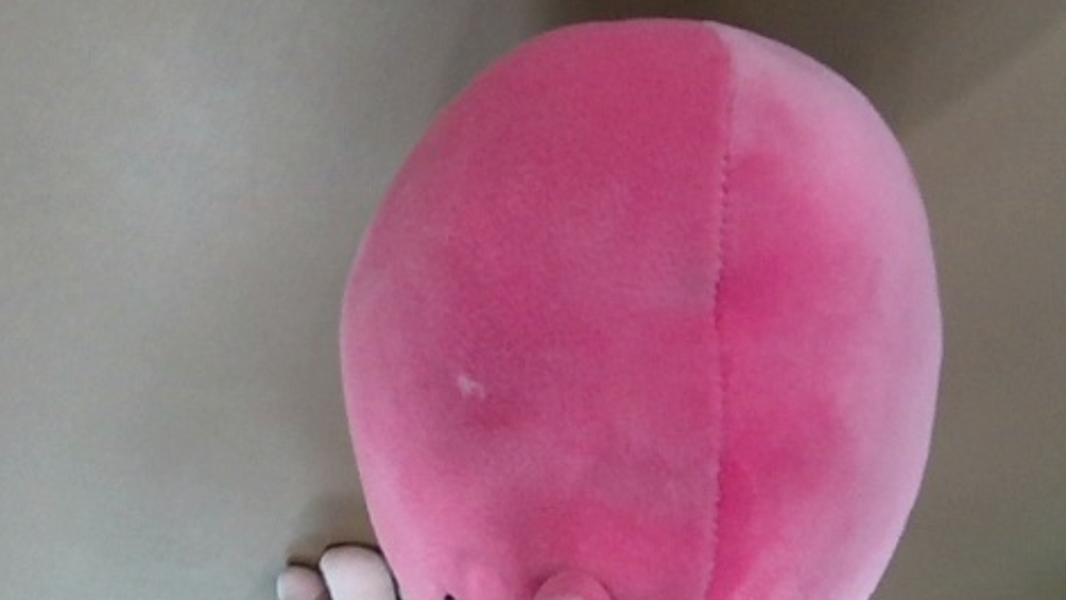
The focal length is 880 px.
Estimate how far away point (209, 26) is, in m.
0.280
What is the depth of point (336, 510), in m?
0.531
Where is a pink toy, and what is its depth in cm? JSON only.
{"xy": [641, 320], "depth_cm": 15.2}
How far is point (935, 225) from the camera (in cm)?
35.4
